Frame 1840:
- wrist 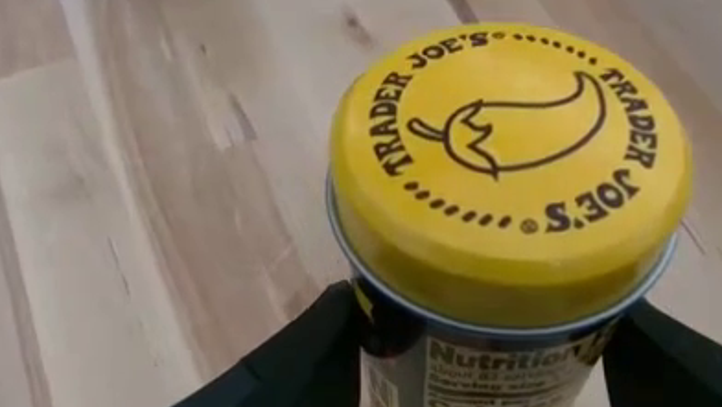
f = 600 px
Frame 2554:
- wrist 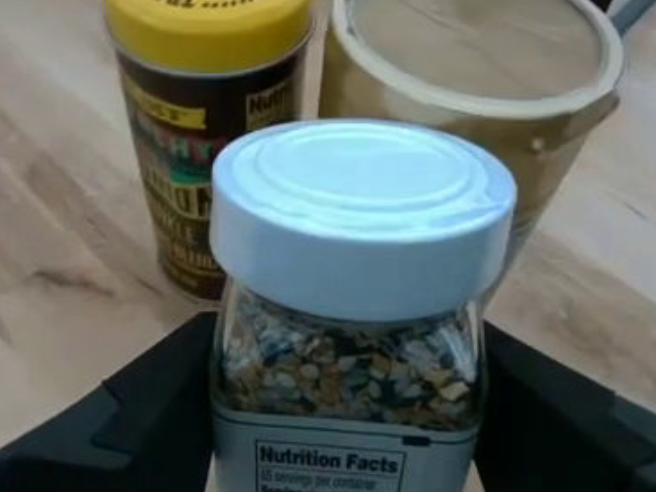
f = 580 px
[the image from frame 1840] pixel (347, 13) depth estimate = 31 cm.
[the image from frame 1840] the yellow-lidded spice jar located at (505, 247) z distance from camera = 7 cm.
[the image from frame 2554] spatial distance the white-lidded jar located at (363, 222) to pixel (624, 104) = 27 cm.
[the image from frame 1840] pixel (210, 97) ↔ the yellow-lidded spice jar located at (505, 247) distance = 25 cm.
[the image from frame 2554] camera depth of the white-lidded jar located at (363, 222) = 7 cm.
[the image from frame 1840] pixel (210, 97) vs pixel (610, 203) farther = Pixel (210, 97).
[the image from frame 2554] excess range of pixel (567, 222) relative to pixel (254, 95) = 11 cm.
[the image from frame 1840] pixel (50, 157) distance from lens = 28 cm.
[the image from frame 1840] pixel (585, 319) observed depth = 7 cm.
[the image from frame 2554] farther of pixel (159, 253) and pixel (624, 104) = Pixel (624, 104).
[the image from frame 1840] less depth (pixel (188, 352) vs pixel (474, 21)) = Pixel (188, 352).
